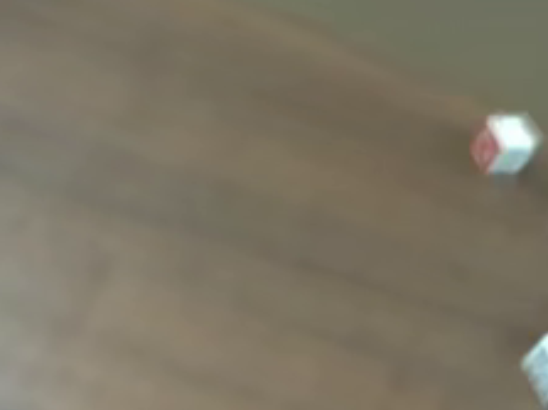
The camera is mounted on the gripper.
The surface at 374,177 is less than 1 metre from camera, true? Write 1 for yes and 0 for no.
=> 1
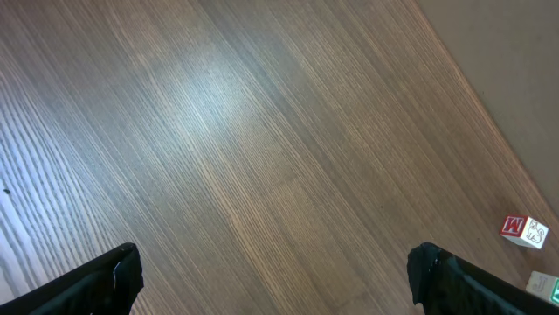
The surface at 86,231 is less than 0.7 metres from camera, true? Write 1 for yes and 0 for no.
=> 1
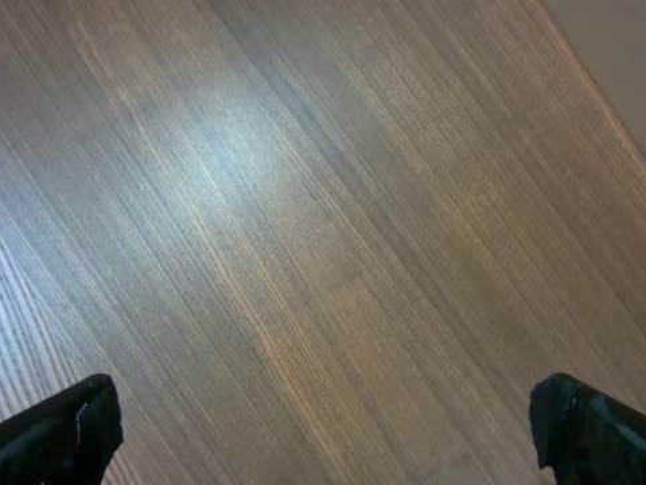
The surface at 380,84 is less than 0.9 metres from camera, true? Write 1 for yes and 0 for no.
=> 1
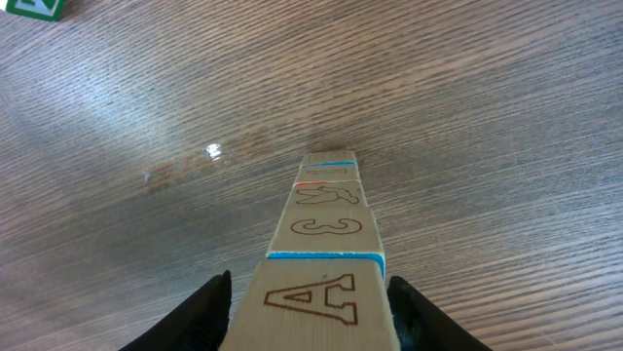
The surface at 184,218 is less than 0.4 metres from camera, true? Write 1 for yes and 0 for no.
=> 1
